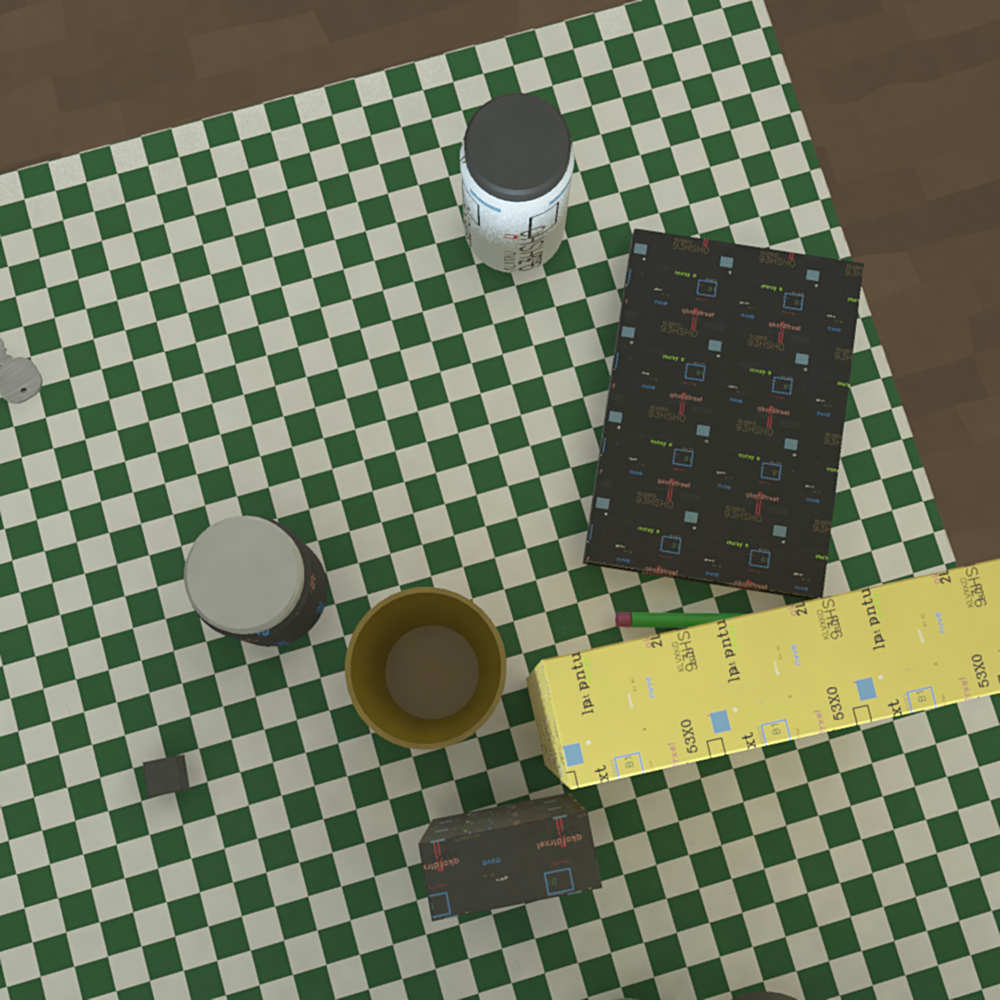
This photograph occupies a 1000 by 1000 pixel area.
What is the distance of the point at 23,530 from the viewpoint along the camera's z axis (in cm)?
87.2

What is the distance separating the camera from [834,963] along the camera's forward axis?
835mm

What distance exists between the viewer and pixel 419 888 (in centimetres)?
84.0

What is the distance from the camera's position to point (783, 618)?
577 millimetres

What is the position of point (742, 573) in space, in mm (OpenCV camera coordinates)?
(146, 44, 849)

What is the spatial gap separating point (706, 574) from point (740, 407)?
10.5 centimetres

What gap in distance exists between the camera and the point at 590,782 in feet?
1.859

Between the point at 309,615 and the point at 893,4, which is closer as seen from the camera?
the point at 309,615

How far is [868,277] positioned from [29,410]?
45.63 inches

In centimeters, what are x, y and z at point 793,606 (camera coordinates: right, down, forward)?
(12.0, 4.4, 57.8)

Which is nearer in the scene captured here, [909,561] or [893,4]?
[909,561]

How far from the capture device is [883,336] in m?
1.729

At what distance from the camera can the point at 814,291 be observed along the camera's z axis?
87.5 centimetres

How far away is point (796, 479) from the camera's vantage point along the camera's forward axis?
85.7 cm

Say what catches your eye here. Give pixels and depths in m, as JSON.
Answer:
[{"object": "box", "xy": [769, 676], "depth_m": 0.573}]

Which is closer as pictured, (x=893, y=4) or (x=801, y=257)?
(x=801, y=257)

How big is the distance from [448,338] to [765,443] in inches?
8.20

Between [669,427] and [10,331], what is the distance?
418 millimetres
